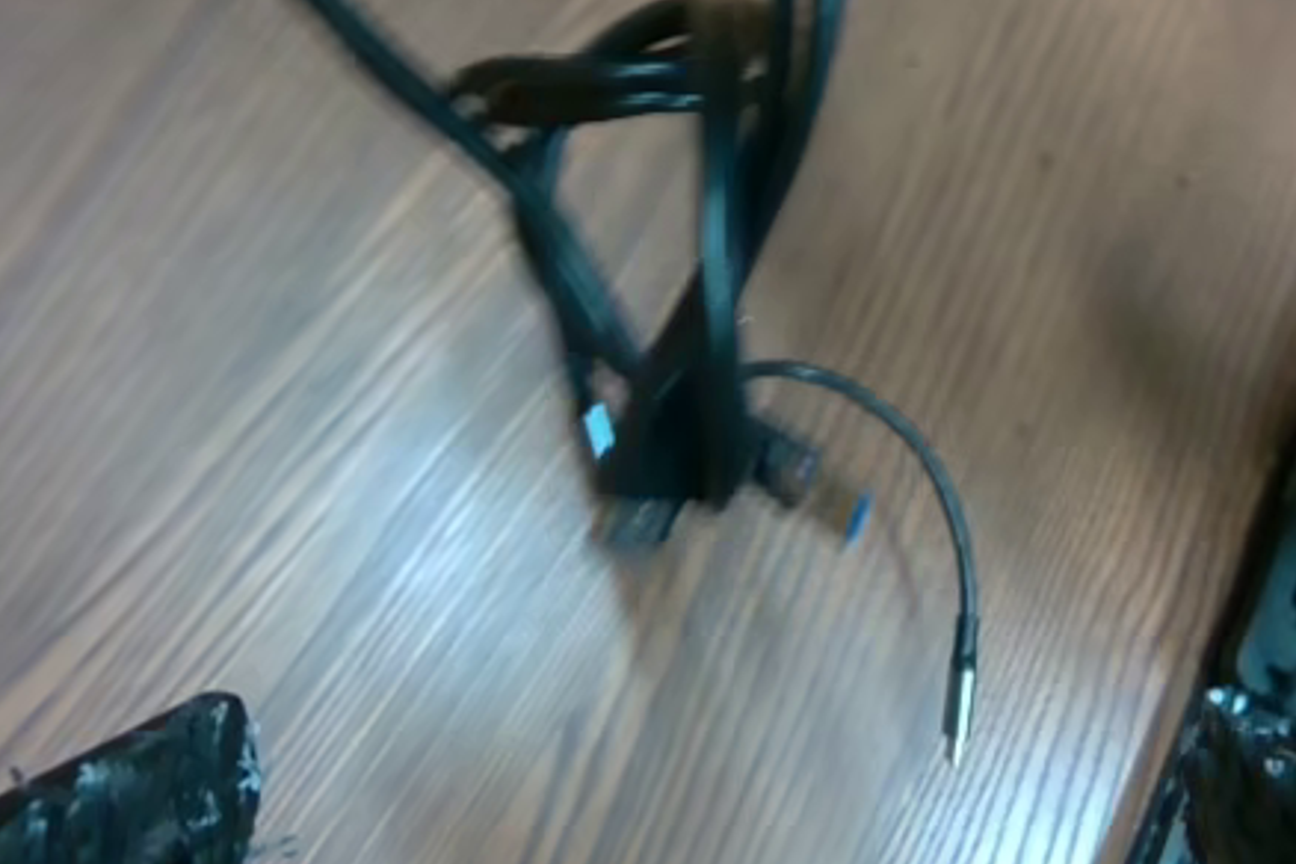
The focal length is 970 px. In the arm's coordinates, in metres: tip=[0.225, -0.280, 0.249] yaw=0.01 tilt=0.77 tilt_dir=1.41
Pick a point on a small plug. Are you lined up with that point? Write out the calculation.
Small plug: at (960, 682)
Spot straight below the gripper: (615, 719)
Error right in the image ≈ 0.128 m
Error up in the image ≈ 0.015 m
Image right, in the arm's axes = (cos(yaw), sin(yaw)) = (cos(0.01), sin(0.01)) = (1.000, 0.010)
Image up, in the arm's axes = (-sin(yaw), cos(yaw)) = (-0.010, 1.000)
Move = error right × image right + error up × image up = 0.128 × (1.000, 0.010) + 0.015 × (-0.010, 1.000) = (0.128, 0.016) m
Goal = tip + move = (0.225, -0.280) + (0.128, 0.016) = (0.353, -0.264) m
Distance to move = √(0.128² + 0.016²) = 0.129 m
Lined up (within 0.02 m)? 0.129 ≥ 0.02, so no
